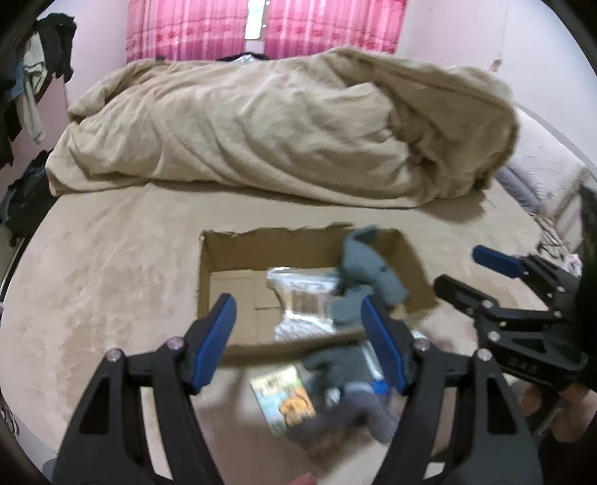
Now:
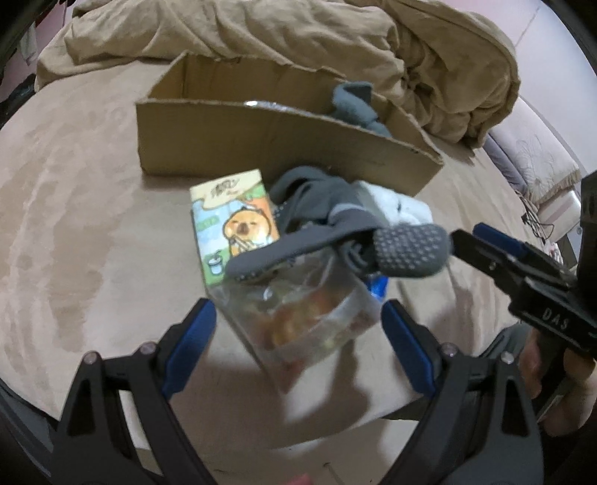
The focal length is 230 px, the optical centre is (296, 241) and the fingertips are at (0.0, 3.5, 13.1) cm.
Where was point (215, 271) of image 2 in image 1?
[278, 430]
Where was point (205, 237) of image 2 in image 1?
[267, 413]
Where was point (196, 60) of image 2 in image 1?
[214, 237]
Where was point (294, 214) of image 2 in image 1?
[321, 386]
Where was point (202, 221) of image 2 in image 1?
[264, 403]
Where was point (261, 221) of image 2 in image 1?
[302, 403]
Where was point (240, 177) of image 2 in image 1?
[283, 374]
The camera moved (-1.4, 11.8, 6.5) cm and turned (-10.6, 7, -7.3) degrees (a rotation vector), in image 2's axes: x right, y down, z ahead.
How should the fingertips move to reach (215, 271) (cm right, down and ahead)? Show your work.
Same point in image 1: (278, 430)
Lens distortion: too large to triangulate
Depth ≈ 11.2 cm
Right of the camera ≈ -4.1 cm
Down from the camera ≈ 1.5 cm
Offset = (right, down, depth) − fingertips = (-4.1, 1.5, 11.2) − (0.0, 3.5, 13.1) = (-4.1, -2.0, -1.9) cm
Between the fingers? no
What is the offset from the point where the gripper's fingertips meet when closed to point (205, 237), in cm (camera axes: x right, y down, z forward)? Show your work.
Same point in image 1: (267, 413)
Lens distortion: too large to triangulate
Depth ≈ 11.6 cm
Right of the camera ≈ -4.9 cm
Down from the camera ≈ -0.2 cm
Offset = (right, down, depth) − fingertips = (-4.9, -0.2, 11.6) − (0.0, 3.5, 13.1) = (-4.9, -3.7, -1.5) cm
Between the fingers? no
